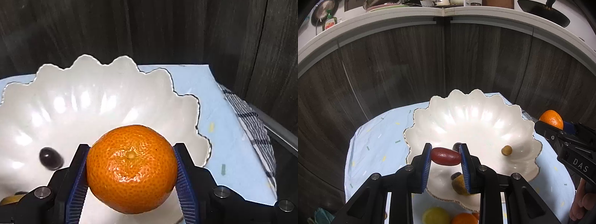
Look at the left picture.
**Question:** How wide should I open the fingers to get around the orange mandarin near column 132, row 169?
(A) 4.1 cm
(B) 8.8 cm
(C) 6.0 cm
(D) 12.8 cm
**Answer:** (A) 4.1 cm

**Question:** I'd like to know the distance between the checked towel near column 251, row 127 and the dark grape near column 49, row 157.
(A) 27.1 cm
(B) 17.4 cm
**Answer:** (A) 27.1 cm

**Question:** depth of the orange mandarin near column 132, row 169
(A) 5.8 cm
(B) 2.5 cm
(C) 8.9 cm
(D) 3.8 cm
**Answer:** (C) 8.9 cm

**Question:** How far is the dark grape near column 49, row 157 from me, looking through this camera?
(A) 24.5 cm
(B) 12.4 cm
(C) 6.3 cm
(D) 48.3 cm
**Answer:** (A) 24.5 cm

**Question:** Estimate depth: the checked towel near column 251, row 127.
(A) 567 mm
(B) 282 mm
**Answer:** (B) 282 mm

